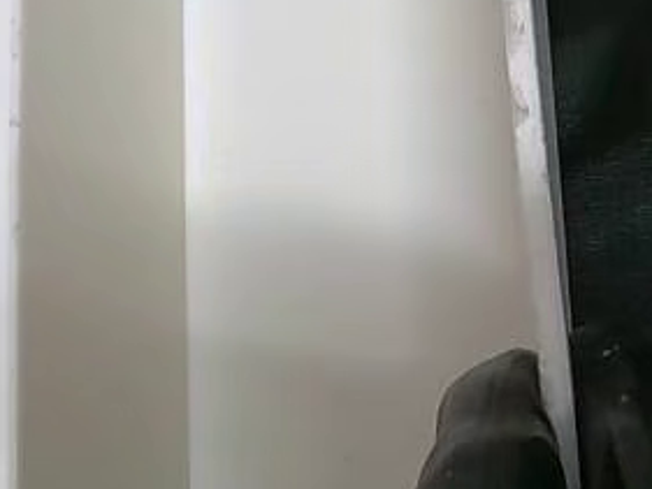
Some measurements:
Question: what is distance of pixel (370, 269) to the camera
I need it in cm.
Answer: 16.5 cm

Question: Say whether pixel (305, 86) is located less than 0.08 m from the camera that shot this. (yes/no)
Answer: No

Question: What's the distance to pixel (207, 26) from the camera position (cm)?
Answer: 18.8 cm

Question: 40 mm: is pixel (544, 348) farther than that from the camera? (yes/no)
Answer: Yes

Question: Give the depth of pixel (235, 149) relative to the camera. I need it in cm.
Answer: 18.0 cm

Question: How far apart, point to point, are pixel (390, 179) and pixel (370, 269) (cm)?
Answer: 1.6 cm

